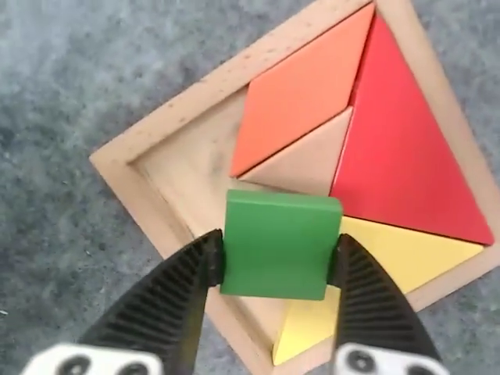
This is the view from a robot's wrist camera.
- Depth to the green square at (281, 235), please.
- 11.7 cm
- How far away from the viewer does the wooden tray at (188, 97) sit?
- 12.4 cm
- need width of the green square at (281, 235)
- 3.6 cm
